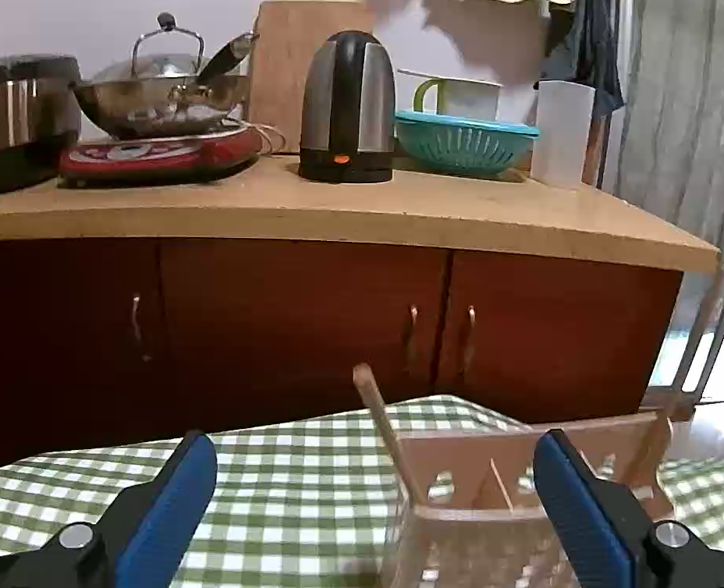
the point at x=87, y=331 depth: 59.6 cm
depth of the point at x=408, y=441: 24.7 cm
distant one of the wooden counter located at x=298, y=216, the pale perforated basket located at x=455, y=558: the wooden counter
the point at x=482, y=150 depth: 80.2 cm
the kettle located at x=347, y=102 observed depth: 63.7 cm
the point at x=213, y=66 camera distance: 55.7 cm
